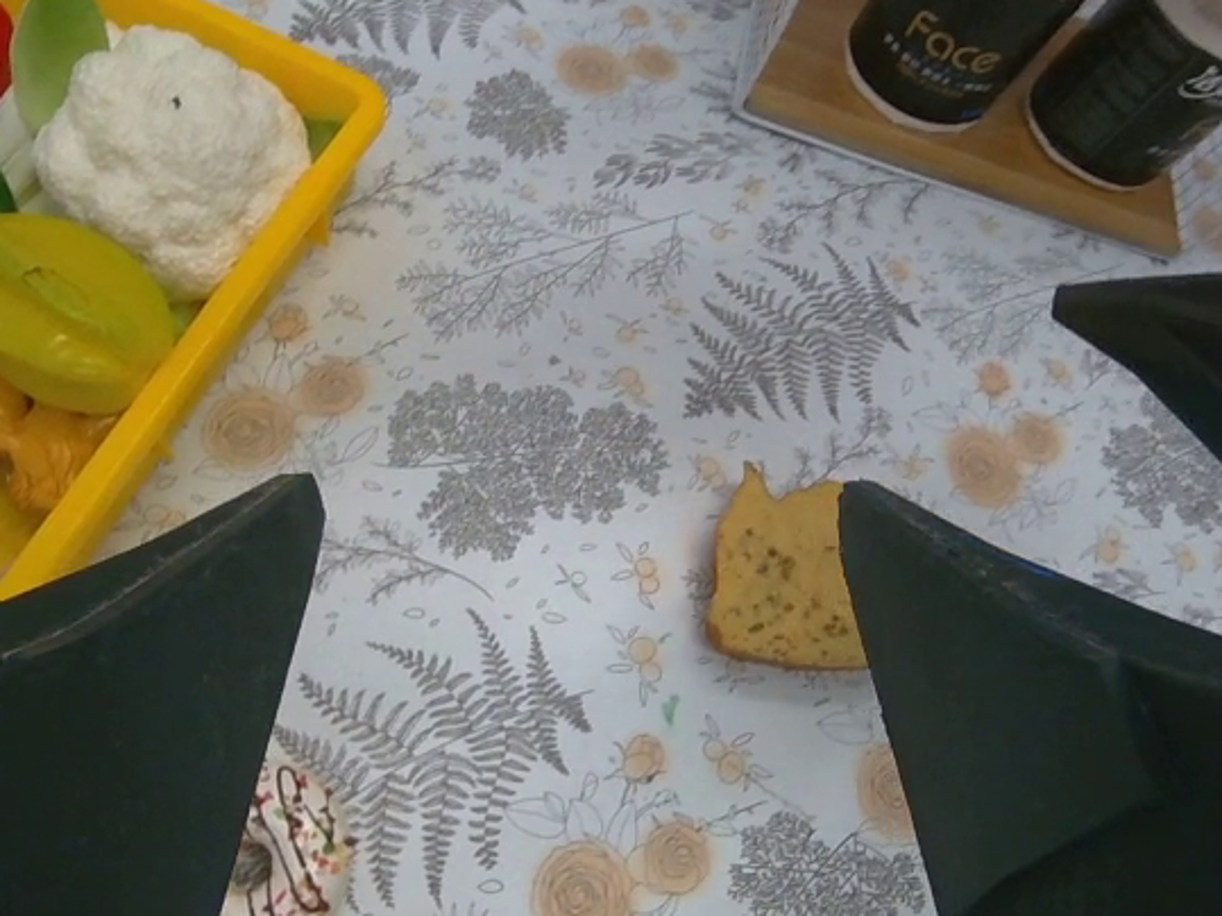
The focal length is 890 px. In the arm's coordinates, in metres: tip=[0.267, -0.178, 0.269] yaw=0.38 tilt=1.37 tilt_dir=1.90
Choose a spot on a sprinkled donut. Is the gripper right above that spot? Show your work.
Sprinkled donut: at (293, 860)
Where the gripper would land: (437, 710)
Gap right in the image ≈ -0.047 m
Gap up in the image ≈ -0.056 m
Image right, in the arm's axes = (cos(yaw), sin(yaw)) = (cos(0.38), sin(0.38)) = (0.929, 0.371)
Image up, in the arm's axes = (-sin(yaw), cos(yaw)) = (-0.371, 0.929)
Move = gap right * image right + gap up * image up = -0.047 * (0.929, 0.371) + (-0.056) * (-0.371, 0.929) = (-0.023, -0.069) m
Goal = tip + move = (0.267, -0.178) + (-0.023, -0.069) = (0.244, -0.247) m
Distance to move = sqrt((-0.023)^2 + (-0.069)^2) = 0.073 m
Lined up (within 0.02 m)? 0.073 >= 0.02, so no
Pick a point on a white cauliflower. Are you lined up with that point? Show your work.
White cauliflower: at (173, 146)
Where the gripper would land: (437, 710)
Gap right in the image ≈ -0.127 m
Gap up in the image ≈ 0.190 m
Image right, in the arm's axes = (cos(yaw), sin(yaw)) = (cos(0.38), sin(0.38)) = (0.929, 0.371)
Image up, in the arm's axes = (-sin(yaw), cos(yaw)) = (-0.371, 0.929)
Move = gap right * image right + gap up * image up = -0.127 * (0.929, 0.371) + 0.190 * (-0.371, 0.929) = (-0.188, 0.129) m
Goal = tip + move = (0.267, -0.178) + (-0.188, 0.129) = (0.079, -0.049) m
Distance to move = sqrt((-0.188)^2 + 0.129^2) = 0.228 m
Lined up (within 0.02 m)? 0.228 >= 0.02, so no
